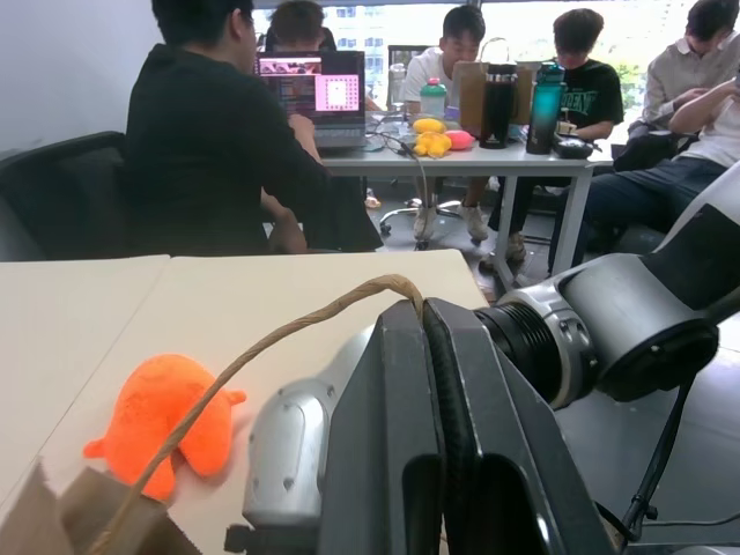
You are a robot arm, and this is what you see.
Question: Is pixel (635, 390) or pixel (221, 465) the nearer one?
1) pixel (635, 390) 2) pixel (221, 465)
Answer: 1

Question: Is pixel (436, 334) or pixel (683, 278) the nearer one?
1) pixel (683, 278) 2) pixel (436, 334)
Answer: 2

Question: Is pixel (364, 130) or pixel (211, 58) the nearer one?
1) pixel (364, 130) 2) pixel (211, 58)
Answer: 2

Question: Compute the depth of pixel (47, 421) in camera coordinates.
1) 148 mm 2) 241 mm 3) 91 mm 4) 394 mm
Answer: 4

